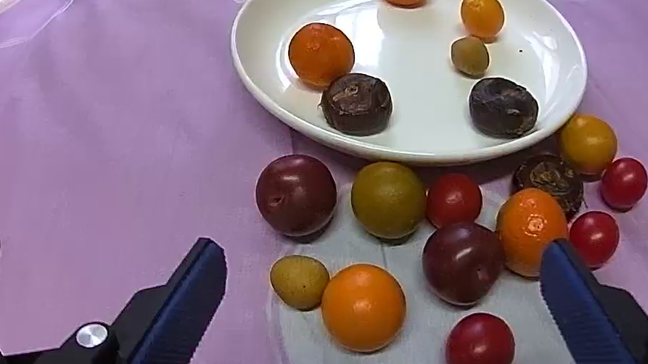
**What width must the gripper clear to close on the orange seen at [361, 309], in m?**
0.035m

**Which is the far one, the white oval plate seen at [402, 47] or the tomato seen at [596, 230]?**
the white oval plate

**How far is the orange seen at [361, 309] from me, looking through this camera, in m?**
0.173m

